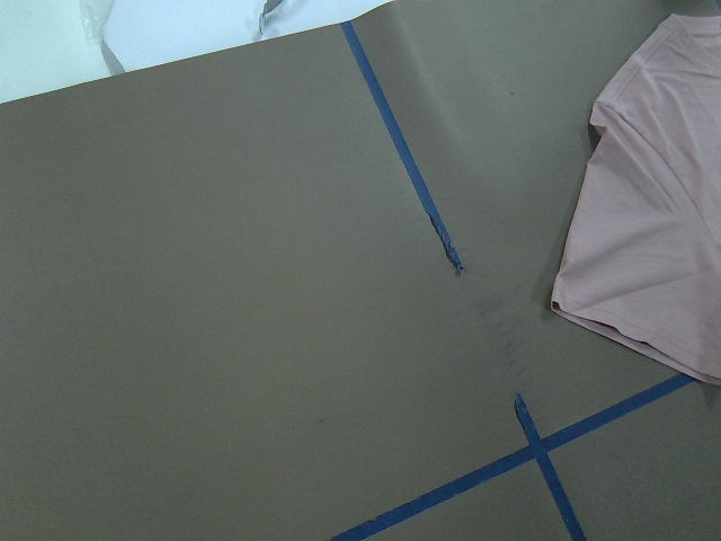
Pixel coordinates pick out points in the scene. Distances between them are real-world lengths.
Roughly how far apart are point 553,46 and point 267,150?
0.297 metres

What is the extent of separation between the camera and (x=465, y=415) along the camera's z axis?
39.5 centimetres

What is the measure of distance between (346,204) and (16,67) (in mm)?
390

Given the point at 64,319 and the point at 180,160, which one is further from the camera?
the point at 180,160

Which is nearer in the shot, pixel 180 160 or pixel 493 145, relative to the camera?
pixel 180 160

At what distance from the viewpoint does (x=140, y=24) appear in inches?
22.11

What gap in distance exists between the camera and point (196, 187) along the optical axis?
16.39 inches

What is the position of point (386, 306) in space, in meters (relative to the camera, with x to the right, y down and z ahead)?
(0.020, 0.025, 0.411)

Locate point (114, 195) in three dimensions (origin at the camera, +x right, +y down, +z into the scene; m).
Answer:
(-0.191, -0.060, 0.406)

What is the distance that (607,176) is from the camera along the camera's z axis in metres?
0.472

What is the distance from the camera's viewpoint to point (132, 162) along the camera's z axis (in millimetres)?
415

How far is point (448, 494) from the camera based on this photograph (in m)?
0.378

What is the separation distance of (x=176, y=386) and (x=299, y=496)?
0.382ft

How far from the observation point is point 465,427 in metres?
0.393

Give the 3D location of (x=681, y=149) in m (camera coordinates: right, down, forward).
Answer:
(0.300, -0.117, 0.491)

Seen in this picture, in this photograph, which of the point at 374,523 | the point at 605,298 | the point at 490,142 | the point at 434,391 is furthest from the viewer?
the point at 490,142

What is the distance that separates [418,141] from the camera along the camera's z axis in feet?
1.495

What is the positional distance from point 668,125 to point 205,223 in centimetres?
43.5

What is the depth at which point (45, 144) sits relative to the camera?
1.343 feet

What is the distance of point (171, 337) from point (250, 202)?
4.76 inches

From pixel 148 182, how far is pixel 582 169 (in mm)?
372

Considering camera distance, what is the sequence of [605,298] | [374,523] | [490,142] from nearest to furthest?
1. [374,523]
2. [605,298]
3. [490,142]

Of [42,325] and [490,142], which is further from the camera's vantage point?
[490,142]
